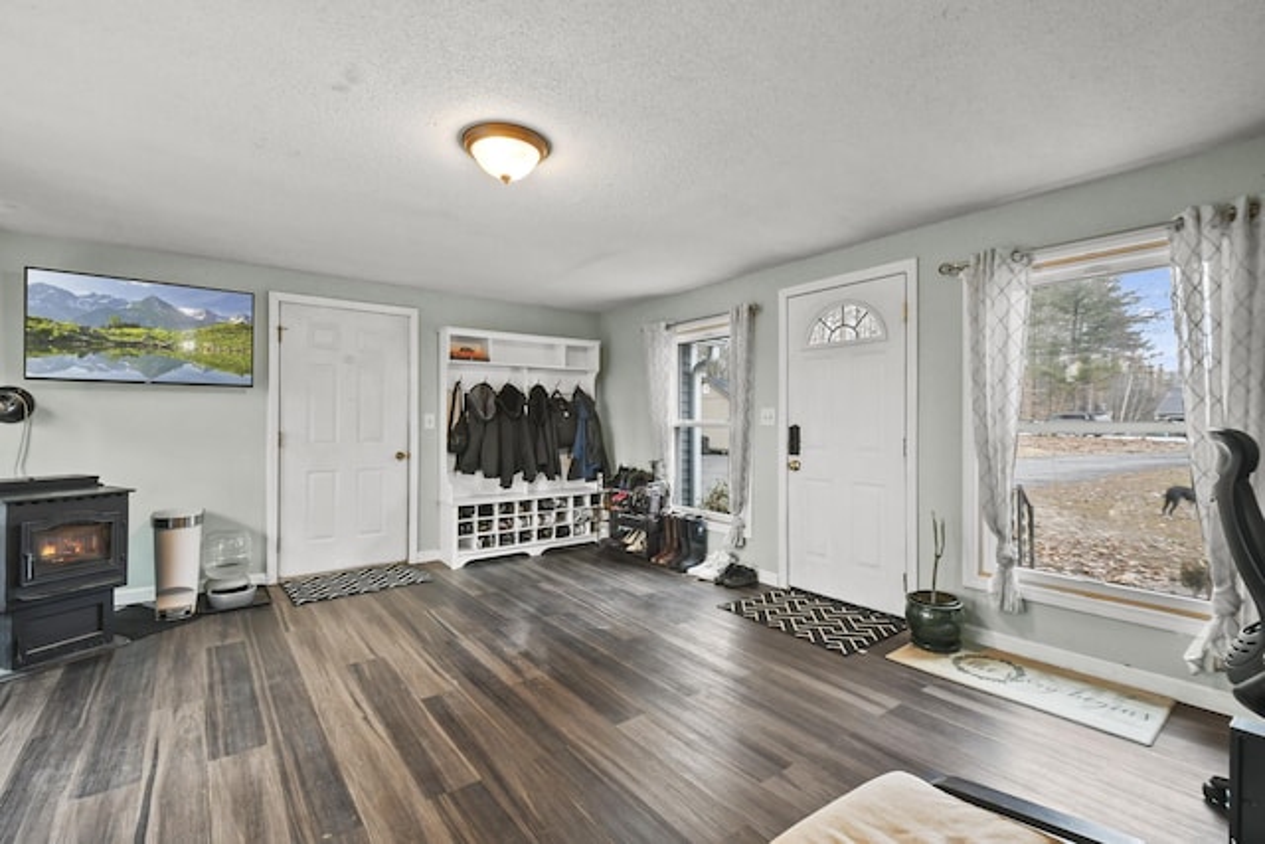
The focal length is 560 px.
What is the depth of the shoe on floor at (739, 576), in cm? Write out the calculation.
Opposite edges: (715, 579), (758, 581)
Physical span: about 33.3 cm
Apparent span = sqrt((758 - 715)^2 + (581 - 579)^2) = 43 px
Depth = focal length * physical span / apparent span = 560 * 33.3 / 43 = 433.7 cm
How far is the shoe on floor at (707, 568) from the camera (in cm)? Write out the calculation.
Opposite edges: (694, 578), (731, 554)
Physical span: about 35.4 cm
Apparent span = sqrt((731 - 694)^2 + (578 - 554)^2) = 44 px
Depth = focal length * physical span / apparent span = 560 * 35.4 / 44 = 450.5 cm
